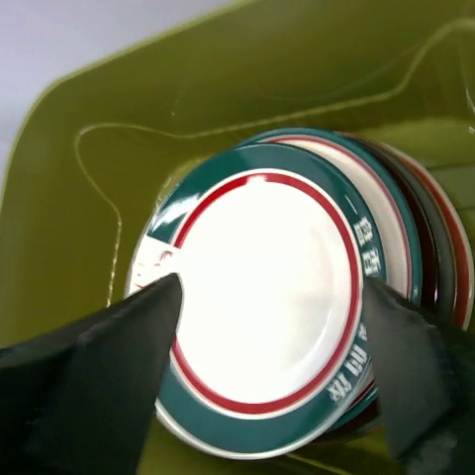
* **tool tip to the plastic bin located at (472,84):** 173 millimetres.
